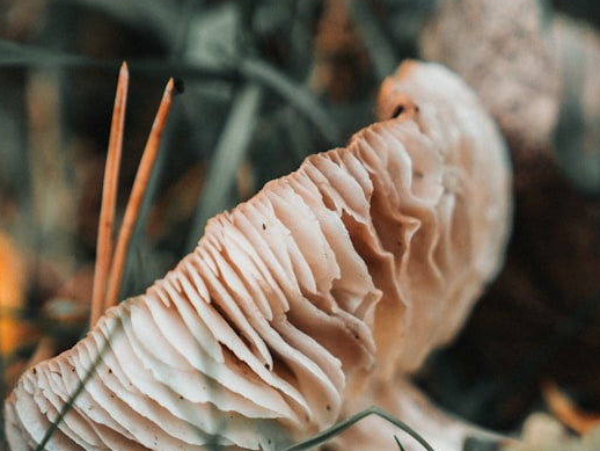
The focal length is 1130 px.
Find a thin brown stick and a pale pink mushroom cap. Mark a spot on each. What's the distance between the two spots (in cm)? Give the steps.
Thin brown stick: at (108, 198), depth ≈ 12.0 cm
Pale pink mushroom cap: at (284, 315), depth ≈ 10.9 cm
Gap in the image plane ≈ 2.4 cm
Depth gap = 12.0 - 10.9 = 1.1 cm
Straight-line distance = sqrt(gap in the image plane^2 + depth gap^2) = sqrt(2.4^2 + 1.1^2) = 2.6 cm
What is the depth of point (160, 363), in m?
0.104
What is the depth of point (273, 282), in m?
0.104
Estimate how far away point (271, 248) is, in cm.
10.3
